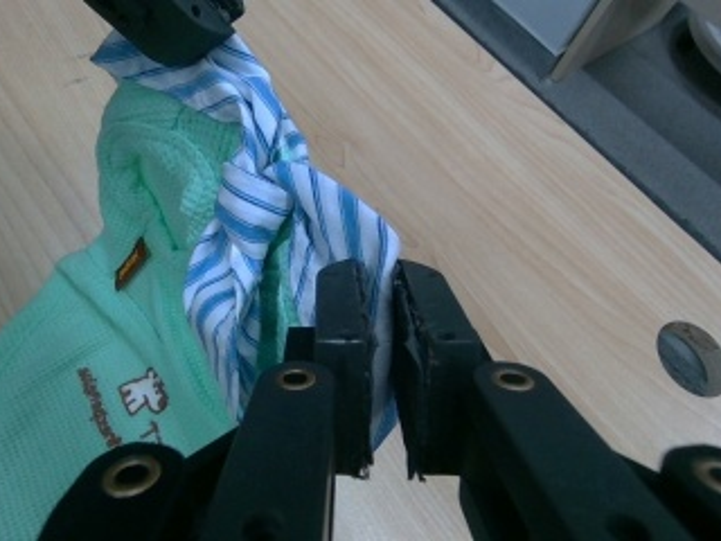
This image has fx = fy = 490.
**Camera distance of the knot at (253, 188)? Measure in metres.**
about 0.099 m

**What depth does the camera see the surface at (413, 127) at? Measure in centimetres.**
about 35.9 cm

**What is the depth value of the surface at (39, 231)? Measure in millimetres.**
about 262 mm

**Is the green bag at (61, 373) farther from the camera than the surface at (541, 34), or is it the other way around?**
the surface at (541, 34)

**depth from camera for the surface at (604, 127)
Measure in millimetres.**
about 1300 mm

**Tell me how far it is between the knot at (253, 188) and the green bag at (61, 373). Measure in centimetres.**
about 19.0 cm

